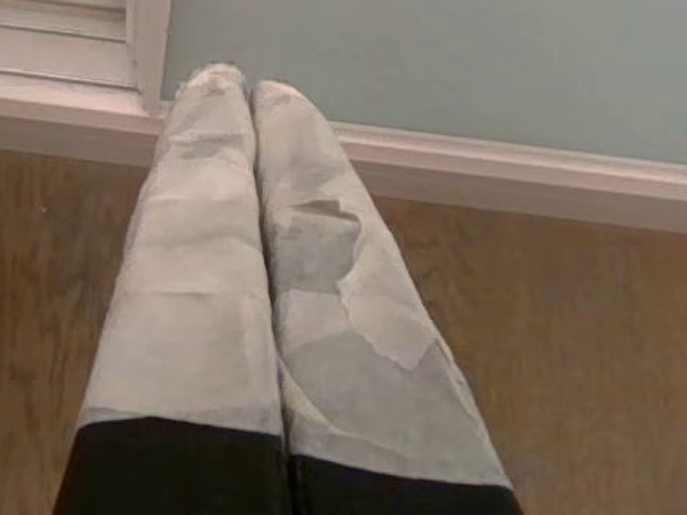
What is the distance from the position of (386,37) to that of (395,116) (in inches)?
4.36

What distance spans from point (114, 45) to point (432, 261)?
0.33 m

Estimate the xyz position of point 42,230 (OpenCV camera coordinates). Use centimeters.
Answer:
(-23.9, -2.0, 73.3)

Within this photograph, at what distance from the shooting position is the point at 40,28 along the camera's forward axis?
0.72 meters

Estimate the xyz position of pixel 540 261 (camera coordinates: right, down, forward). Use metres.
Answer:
(0.165, 0.001, 0.880)

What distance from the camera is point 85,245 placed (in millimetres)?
739

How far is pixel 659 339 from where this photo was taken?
891mm

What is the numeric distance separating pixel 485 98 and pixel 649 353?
0.30 m

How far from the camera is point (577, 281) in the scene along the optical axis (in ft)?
2.90

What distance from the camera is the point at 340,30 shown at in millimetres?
626

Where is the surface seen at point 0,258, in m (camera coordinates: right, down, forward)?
(-0.268, 0.003, 0.717)

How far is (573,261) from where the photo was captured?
890 mm

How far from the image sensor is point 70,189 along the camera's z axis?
75.1 centimetres

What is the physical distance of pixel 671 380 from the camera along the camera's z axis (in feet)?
2.89

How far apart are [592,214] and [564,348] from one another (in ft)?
0.40

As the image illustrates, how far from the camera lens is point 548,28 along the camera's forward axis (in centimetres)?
62.8

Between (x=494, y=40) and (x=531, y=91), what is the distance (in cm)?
7.2

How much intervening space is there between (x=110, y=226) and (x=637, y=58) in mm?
391
